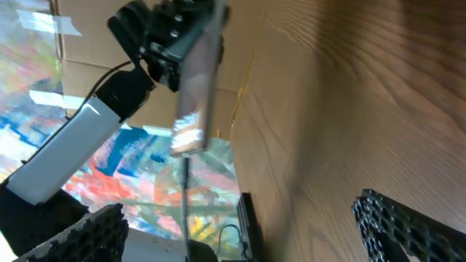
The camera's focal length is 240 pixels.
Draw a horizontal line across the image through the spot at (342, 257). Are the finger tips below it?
no
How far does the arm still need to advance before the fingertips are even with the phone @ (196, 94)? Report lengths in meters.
0.136 meters
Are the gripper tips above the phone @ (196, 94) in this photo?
no
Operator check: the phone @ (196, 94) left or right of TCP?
left
